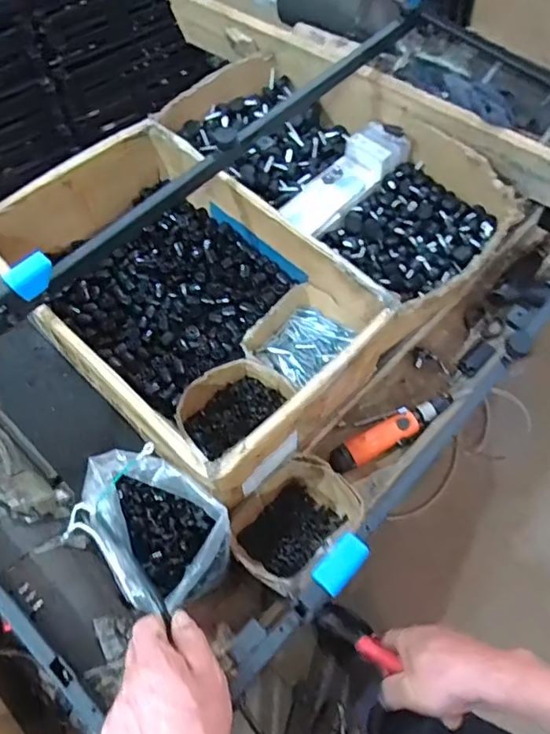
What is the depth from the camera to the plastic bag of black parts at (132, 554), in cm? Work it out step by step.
Opposite edges: (87, 460), (223, 575)
Real size across the line of sight ~ 20.6 cm
Size in the image = sqrt((223 - 87)**2 + (575 - 460)**2) = 178 px
Focal length ~ 550 px
Distance = focal length * real size / size in the image = 550 * 20.6 / 178 = 63.7 cm
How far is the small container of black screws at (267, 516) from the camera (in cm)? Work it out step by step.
Opposite edges: (342, 476), (250, 575)
Real size across the line of sight ~ 18.1 cm
Size in the image = sqrt((342 - 250)**2 + (575 - 476)**2) = 135 px
Distance = focal length * real size / size in the image = 550 * 18.1 / 135 = 73.7 cm
